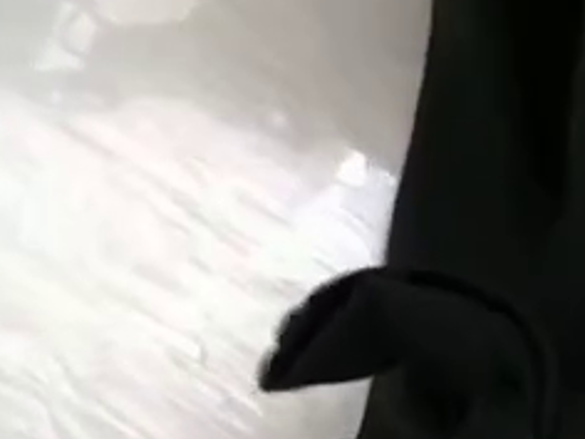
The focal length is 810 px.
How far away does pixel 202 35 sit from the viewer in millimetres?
252

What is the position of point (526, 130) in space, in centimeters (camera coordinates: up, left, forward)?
(2.5, -6.5, 21.9)

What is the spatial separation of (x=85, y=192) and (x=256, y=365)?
0.070 metres

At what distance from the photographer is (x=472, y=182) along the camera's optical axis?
0.717 ft

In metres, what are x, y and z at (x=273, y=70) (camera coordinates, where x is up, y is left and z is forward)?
(0.044, 0.004, 0.248)

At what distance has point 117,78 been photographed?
0.252 m

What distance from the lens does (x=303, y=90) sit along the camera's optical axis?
246mm

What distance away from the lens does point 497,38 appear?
0.226 metres

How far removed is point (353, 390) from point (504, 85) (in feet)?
0.315

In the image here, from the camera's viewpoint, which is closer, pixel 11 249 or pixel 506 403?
pixel 506 403

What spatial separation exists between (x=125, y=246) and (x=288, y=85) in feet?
0.218

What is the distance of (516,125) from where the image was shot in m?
0.220

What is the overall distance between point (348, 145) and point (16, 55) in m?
0.099

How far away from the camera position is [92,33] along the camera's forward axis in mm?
255

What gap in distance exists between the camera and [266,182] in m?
0.242

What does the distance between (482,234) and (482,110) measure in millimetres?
36

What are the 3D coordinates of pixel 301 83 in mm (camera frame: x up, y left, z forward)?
(40, -4, 247)

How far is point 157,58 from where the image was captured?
25.2cm

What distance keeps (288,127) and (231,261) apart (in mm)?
43

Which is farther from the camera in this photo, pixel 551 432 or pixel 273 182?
pixel 273 182

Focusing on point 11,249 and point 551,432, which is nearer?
point 551,432
